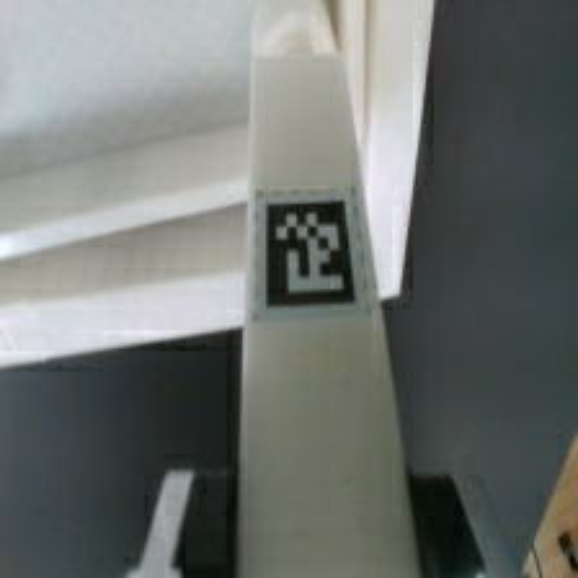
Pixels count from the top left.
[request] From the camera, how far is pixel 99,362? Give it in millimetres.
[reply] 242 millimetres
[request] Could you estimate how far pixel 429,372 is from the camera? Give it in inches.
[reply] 10.8 inches
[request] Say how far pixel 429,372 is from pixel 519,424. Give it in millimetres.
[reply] 89 millimetres
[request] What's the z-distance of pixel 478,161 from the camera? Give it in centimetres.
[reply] 21.3 centimetres
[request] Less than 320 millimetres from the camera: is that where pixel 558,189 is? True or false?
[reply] true
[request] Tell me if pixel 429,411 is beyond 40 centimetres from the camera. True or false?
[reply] false
